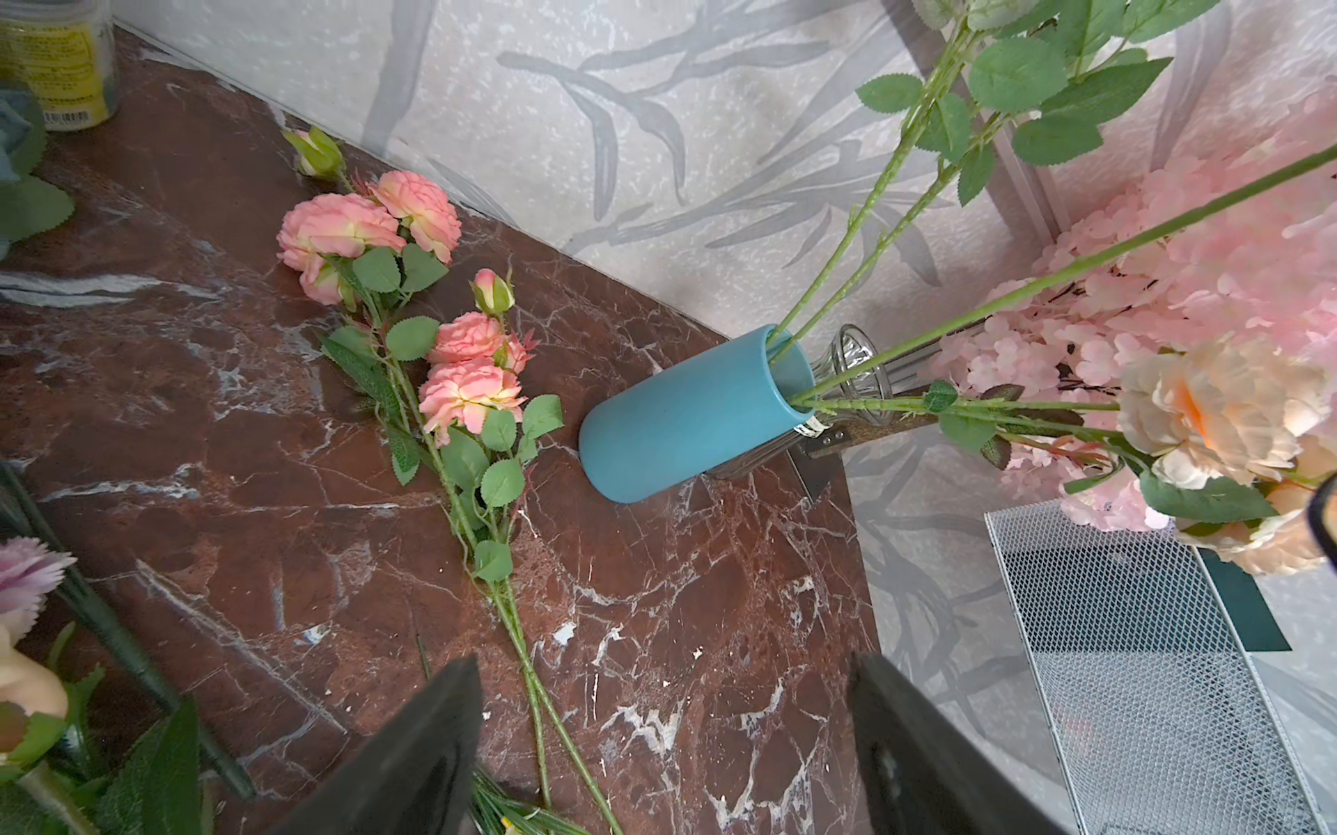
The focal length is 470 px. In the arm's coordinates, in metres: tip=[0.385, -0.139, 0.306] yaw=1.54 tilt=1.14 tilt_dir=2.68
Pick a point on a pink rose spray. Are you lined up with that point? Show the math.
Pink rose spray: at (471, 394)
Going straight down, the gripper lands at: (341, 688)
Offset right in the image ~ 0.018 m
Offset up in the image ~ 0.173 m
Image right, in the arm's axes = (cos(yaw), sin(yaw)) = (cos(1.54), sin(1.54)) = (0.031, 1.000)
Image up, in the arm's axes = (-sin(yaw), cos(yaw)) = (-1.000, 0.031)
Move = offset right * image right + offset up * image up = 0.018 * (0.031, 1.000) + 0.173 * (-1.000, 0.031) = (-0.172, 0.023) m
New position = tip + move = (0.385, -0.139) + (-0.172, 0.023) = (0.213, -0.116) m
Distance to move = sqrt((-0.172)**2 + 0.023**2) = 0.174 m
Lined up (within 0.02 m)? 0.174 >= 0.02, so no
